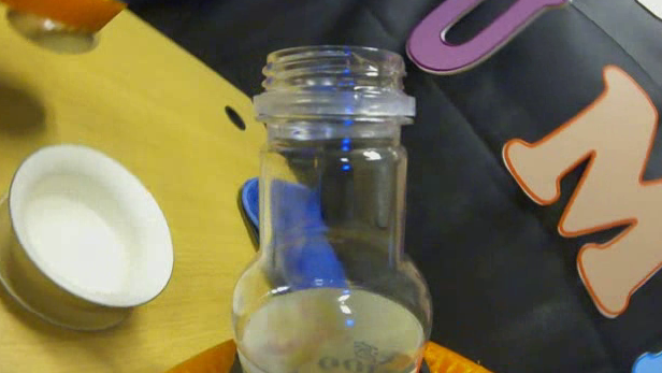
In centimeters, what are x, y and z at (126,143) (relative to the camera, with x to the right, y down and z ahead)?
(-21.1, -5.1, 30.6)

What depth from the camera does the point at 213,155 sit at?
0.466 meters

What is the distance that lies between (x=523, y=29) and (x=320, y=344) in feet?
2.277

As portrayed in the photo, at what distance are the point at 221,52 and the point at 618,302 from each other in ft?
3.292

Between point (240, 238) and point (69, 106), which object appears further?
point (240, 238)

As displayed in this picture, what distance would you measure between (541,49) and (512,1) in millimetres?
140

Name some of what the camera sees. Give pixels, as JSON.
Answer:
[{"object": "teacup", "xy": [85, 233]}, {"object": "clear water bottle", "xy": [332, 270]}]

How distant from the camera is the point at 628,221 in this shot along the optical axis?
1.241 feet

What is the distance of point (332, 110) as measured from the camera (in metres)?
0.080

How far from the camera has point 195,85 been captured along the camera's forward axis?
0.577m

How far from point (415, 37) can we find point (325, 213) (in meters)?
0.656

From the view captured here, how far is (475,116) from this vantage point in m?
0.531

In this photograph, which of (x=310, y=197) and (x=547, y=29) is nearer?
(x=310, y=197)

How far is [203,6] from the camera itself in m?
0.716

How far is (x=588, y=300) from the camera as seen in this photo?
38.4cm

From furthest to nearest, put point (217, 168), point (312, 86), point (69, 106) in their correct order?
point (217, 168)
point (69, 106)
point (312, 86)

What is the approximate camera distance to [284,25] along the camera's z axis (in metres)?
0.723

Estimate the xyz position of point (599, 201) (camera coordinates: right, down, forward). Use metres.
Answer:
(0.413, 0.024, 0.409)
